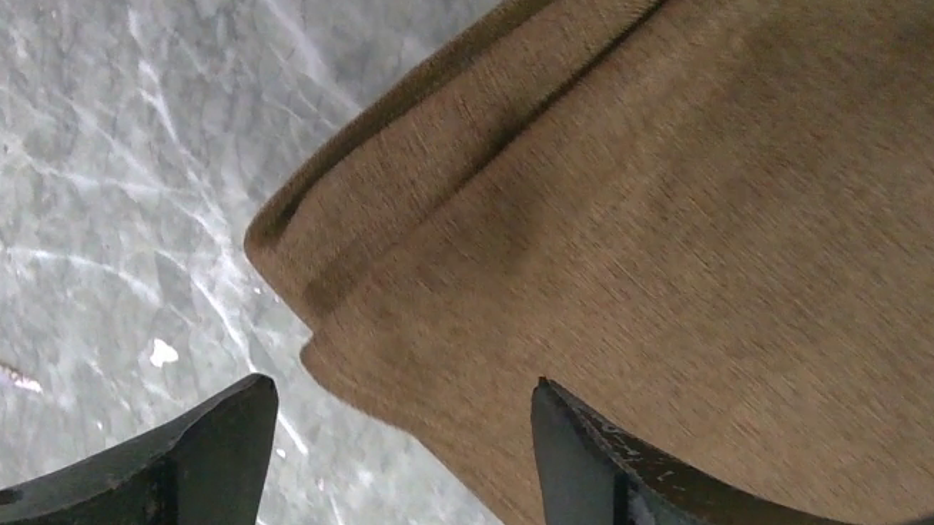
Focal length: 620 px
[request] I need to know whether the brown napkin at pixel (673, 204) is less than 57 millimetres from the hand's fingertips.
[reply] Nope
